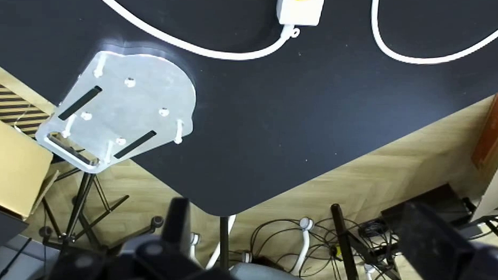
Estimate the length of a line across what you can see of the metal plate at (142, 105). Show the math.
Physical size ≈ 16.4 cm
Opposite edges: (77, 80), (159, 145)
Apparent size = sqrt((159 - 77)^2 + (145 - 80)^2) = 105 px
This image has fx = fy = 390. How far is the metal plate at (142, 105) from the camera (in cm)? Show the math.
Distance from the camera = focal length * physical size / apparent size = 390 * 16.4 / 105 = 60.9 cm
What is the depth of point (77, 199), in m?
1.64
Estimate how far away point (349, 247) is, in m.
1.91
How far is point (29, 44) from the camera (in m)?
0.54
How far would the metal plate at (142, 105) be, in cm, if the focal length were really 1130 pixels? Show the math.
Distance from the camera = focal length * physical size / apparent size = 1130 * 16.4 / 105 = 176.5 cm
